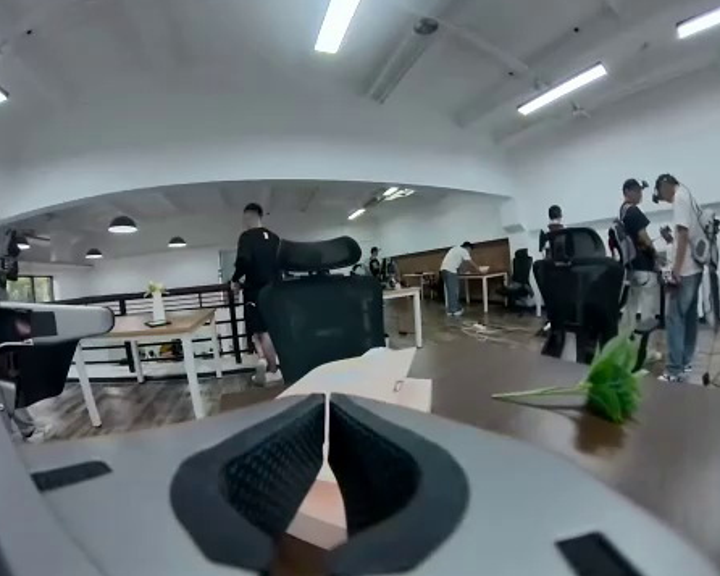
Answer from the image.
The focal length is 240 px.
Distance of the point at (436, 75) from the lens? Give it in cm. 251.5 centimeters
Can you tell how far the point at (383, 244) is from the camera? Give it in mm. 5252 millimeters
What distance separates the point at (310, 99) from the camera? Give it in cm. 255.9 centimeters
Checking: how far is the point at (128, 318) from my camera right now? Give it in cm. 163.1 centimeters
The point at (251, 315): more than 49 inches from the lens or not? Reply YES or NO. YES
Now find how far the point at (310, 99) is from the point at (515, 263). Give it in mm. 4231 millimeters
